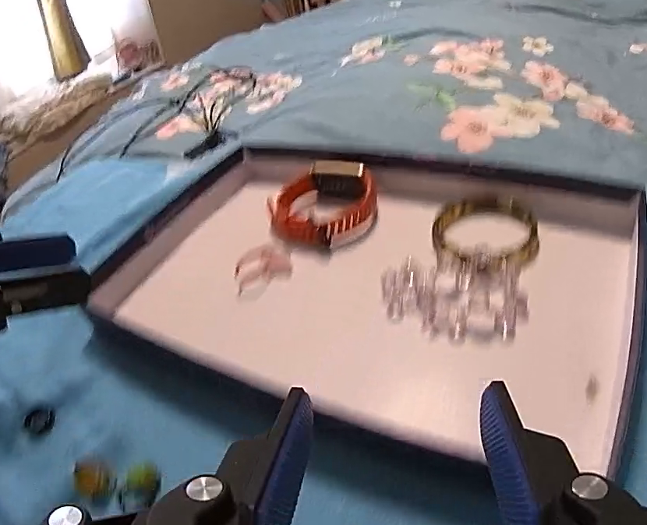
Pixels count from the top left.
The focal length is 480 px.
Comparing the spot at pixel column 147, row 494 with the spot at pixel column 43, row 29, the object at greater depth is the spot at pixel column 43, row 29.
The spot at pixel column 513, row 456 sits 3.1 inches from the camera.
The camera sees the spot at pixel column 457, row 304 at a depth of 9.1 inches.
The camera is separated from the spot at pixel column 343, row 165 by 12.6 inches.
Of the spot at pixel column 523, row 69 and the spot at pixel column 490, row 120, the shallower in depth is the spot at pixel column 490, row 120.
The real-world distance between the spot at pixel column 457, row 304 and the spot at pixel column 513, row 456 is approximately 6.2 inches.
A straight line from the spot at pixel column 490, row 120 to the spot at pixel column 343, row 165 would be 10.6 inches long.
